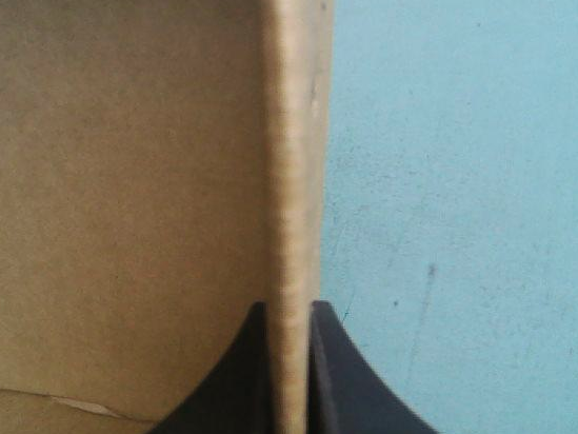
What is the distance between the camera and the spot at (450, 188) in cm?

The spot at (450, 188) is at a depth of 40.8 centimeters.

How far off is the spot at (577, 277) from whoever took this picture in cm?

In this image, the depth of the spot at (577, 277) is roughly 39.6 centimeters.

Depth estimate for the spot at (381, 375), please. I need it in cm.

From where the picture was taken, the spot at (381, 375) is about 37.7 centimeters away.

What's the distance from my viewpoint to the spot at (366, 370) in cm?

In camera coordinates, the spot at (366, 370) has a depth of 9.0 centimeters.

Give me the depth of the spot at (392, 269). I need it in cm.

The spot at (392, 269) appears at a camera distance of 39.4 centimeters.

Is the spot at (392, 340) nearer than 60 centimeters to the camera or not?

Yes

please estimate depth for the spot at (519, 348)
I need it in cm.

The camera is separated from the spot at (519, 348) by 38.4 centimeters.

